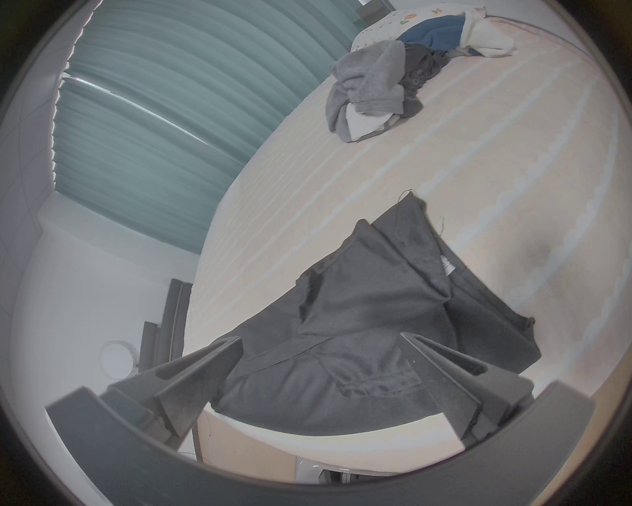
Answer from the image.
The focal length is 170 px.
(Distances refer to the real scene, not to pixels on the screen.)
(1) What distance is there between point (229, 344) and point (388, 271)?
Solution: ~149 millimeters
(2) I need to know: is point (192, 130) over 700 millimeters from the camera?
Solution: yes
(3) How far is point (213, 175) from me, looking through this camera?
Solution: ~1443 millimeters
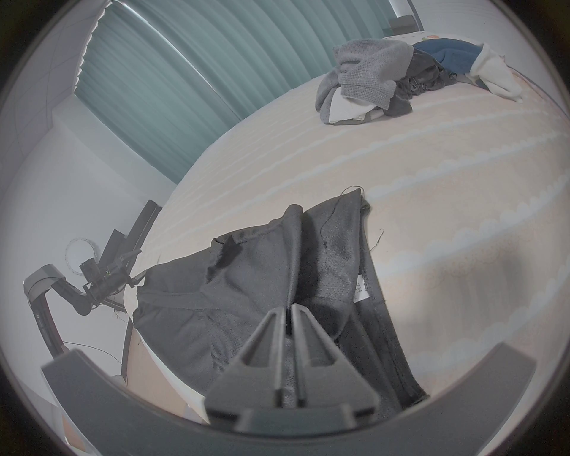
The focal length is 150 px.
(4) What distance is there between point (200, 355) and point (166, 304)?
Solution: ~163 millimeters
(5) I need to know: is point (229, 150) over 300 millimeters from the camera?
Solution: yes
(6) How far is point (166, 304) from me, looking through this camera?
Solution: ~242 millimeters
